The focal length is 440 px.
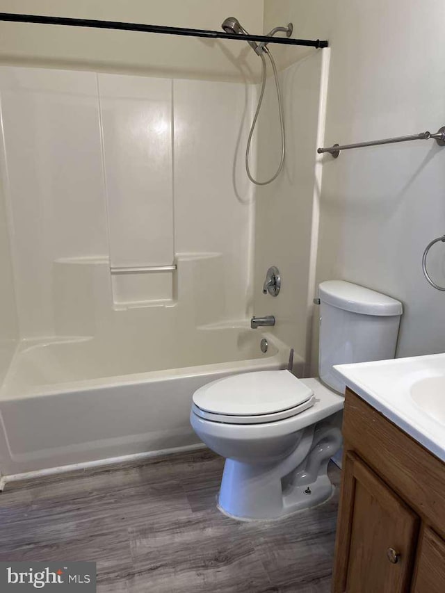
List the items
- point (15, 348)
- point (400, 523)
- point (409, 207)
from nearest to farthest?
1. point (400, 523)
2. point (409, 207)
3. point (15, 348)

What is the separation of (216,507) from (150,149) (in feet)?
6.11

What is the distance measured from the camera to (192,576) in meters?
1.46

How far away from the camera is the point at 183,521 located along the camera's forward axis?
169cm

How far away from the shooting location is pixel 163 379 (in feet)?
6.47

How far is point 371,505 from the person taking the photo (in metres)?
1.04

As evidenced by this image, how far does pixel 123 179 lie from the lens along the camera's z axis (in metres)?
2.49

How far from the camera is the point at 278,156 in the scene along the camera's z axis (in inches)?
93.2

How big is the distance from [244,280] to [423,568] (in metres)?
2.07

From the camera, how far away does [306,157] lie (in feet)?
6.77

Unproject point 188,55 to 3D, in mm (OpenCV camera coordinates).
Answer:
(-188, -1343, 2475)

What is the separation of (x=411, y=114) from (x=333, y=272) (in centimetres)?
72

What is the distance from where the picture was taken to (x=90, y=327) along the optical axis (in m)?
2.56

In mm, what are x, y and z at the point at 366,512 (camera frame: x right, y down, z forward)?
(345, 520, 1065)

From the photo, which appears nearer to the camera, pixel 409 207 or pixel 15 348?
pixel 409 207

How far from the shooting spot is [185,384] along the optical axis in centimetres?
200

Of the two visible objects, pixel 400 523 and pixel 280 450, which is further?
pixel 280 450

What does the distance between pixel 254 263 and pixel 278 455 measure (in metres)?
1.40

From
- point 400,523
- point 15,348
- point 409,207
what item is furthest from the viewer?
point 15,348

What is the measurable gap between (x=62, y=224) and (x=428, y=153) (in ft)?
6.14

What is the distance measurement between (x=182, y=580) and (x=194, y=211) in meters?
1.87

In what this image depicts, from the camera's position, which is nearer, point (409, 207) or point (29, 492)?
point (409, 207)

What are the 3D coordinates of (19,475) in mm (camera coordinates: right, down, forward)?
(-884, 776, 1926)
